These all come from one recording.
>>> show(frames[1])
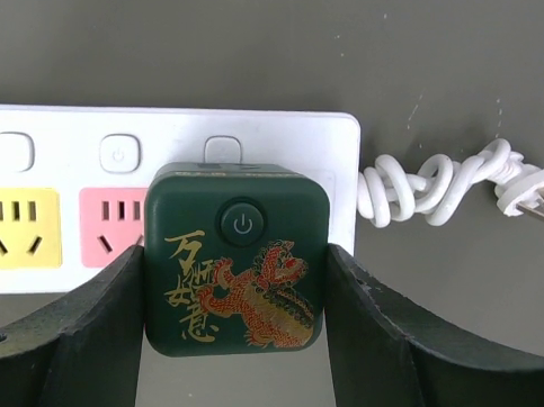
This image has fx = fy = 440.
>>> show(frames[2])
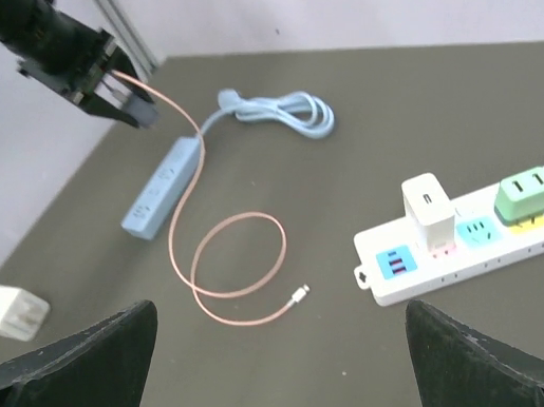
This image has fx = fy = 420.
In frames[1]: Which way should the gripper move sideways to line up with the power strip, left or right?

Left.

